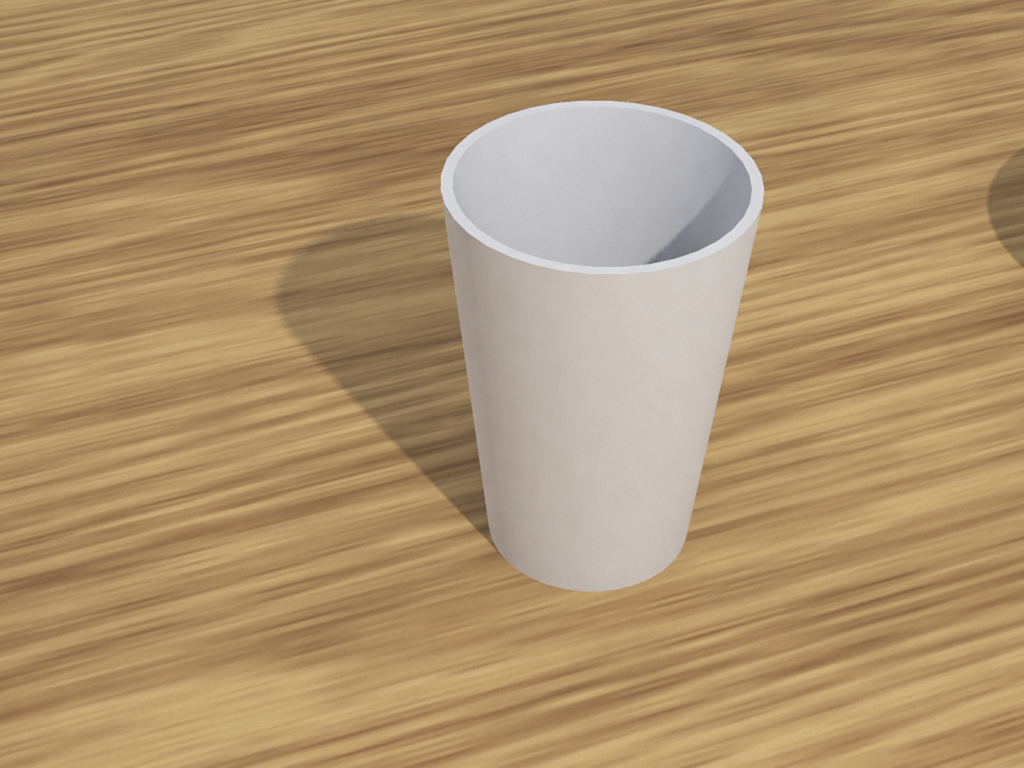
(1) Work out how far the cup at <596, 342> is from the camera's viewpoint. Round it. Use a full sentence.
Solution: The cup at <596, 342> is at a depth of 48 centimeters.
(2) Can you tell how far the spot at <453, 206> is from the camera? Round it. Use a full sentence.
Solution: The camera is separated from the spot at <453, 206> by 49 centimeters.
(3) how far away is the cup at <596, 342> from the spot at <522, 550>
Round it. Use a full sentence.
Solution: In the real scene, the spot at <522, 550> and the cup at <596, 342> are separated by 9 centimeters, point to point.
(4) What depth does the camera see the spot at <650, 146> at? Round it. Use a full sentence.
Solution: Measured from the camera, the spot at <650, 146> is 53 centimeters away.
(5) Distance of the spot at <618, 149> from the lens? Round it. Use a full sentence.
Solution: The distance between the lens and the spot at <618, 149> is 54 centimeters.
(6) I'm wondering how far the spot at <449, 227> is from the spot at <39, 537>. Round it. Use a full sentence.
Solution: Between the spot at <39, 537> and the spot at <449, 227>, the distance is 16 centimeters.
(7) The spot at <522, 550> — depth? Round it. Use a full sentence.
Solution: From the lens, the spot at <522, 550> is about 55 centimeters away.
